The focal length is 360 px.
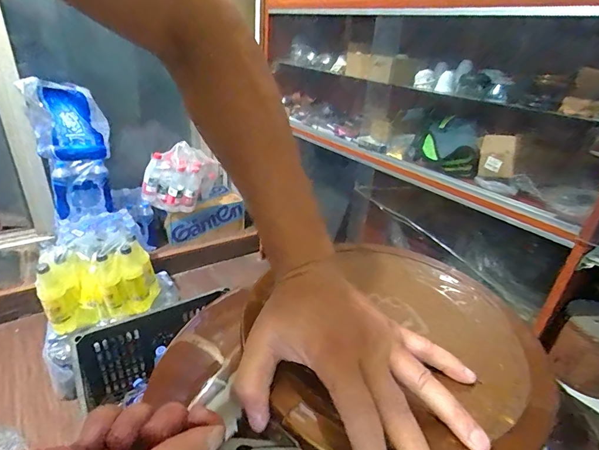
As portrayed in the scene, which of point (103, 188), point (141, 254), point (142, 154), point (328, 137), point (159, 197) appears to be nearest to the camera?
point (141, 254)

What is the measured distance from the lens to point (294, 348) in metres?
0.240

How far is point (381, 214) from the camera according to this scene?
1.171 meters

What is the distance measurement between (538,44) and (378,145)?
50.4cm

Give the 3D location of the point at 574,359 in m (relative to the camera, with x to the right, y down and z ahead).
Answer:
(0.642, 0.313, 0.845)

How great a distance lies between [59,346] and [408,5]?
1346 millimetres

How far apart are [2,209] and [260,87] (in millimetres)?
1999

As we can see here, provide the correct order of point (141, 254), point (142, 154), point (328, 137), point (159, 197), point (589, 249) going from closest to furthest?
point (589, 249) < point (141, 254) < point (328, 137) < point (159, 197) < point (142, 154)

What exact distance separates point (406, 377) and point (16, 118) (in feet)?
6.169

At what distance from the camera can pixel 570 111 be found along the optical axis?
0.749 meters

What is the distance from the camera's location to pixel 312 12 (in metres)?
1.261

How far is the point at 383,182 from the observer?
1118 mm

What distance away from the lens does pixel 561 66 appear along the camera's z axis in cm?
79.6

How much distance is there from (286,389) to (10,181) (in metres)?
1.956

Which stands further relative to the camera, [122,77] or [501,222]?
[122,77]

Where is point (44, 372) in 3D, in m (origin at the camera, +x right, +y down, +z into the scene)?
(-0.933, 0.540, 1.311)

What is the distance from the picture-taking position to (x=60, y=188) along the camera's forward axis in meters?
1.399

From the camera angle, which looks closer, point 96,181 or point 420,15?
point 420,15

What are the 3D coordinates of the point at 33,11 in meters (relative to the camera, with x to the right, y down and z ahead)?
(-1.419, -1.138, 1.913)

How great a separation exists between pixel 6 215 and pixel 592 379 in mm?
2308

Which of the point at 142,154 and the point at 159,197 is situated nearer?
the point at 159,197

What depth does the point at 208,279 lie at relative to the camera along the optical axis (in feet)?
5.893

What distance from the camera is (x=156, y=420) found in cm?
20.9
